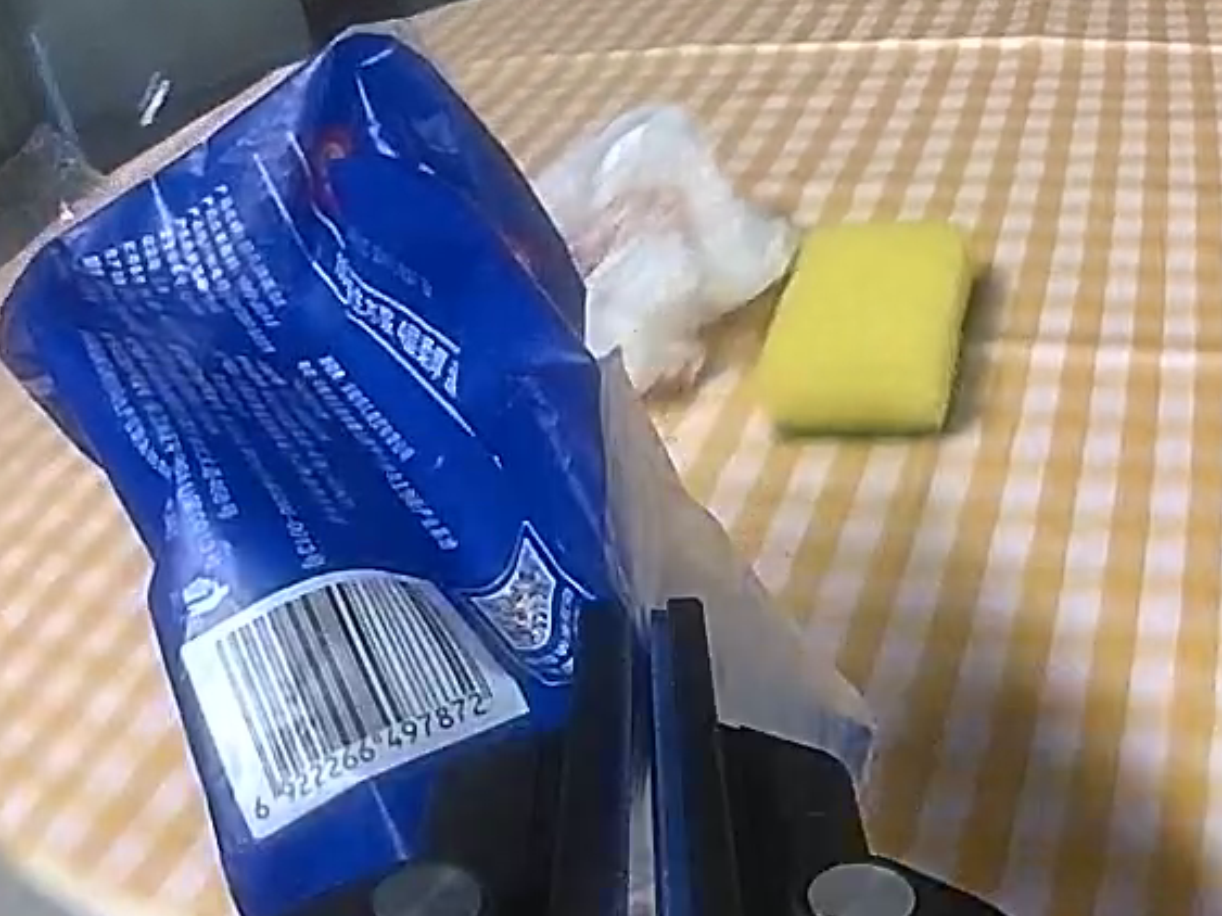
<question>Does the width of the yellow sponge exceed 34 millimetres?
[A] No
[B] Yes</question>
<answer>B</answer>
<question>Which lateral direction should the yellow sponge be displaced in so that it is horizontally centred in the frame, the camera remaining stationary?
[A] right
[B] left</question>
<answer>B</answer>
